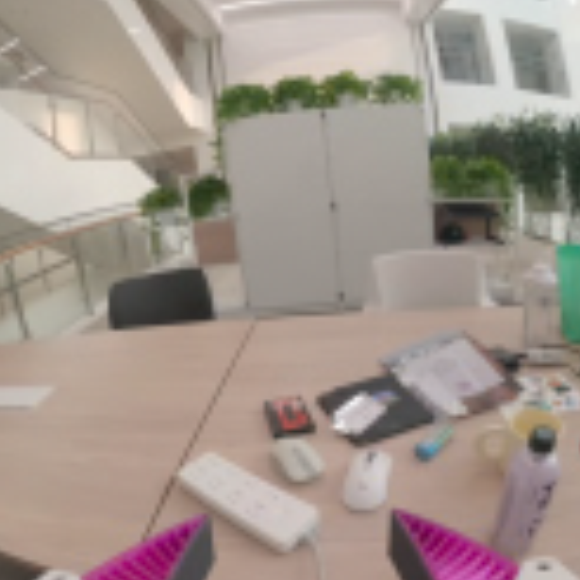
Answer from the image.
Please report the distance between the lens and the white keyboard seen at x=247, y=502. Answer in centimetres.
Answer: 50.5 centimetres
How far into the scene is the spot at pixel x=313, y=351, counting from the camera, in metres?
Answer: 1.052 metres
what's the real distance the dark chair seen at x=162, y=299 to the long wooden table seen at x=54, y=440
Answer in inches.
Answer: 40.2 inches
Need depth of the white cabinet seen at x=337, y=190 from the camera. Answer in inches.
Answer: 124.8 inches
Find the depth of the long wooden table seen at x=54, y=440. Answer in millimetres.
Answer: 738 millimetres
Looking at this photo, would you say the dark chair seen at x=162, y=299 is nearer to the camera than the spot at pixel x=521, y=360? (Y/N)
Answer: N
